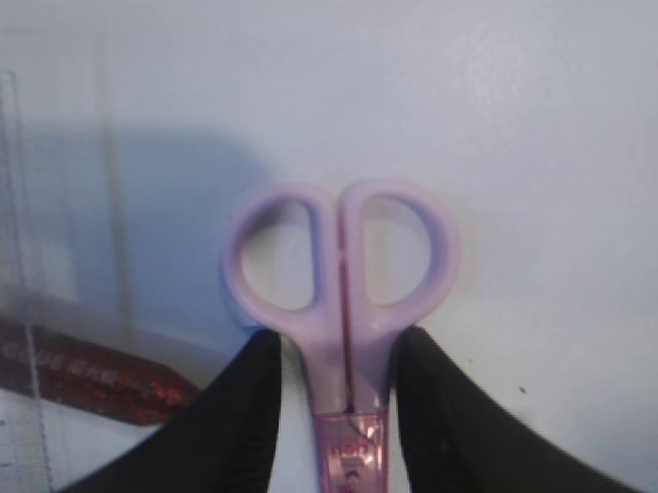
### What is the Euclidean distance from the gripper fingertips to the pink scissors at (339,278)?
~1 inch.

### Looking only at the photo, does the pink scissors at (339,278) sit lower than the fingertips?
No.

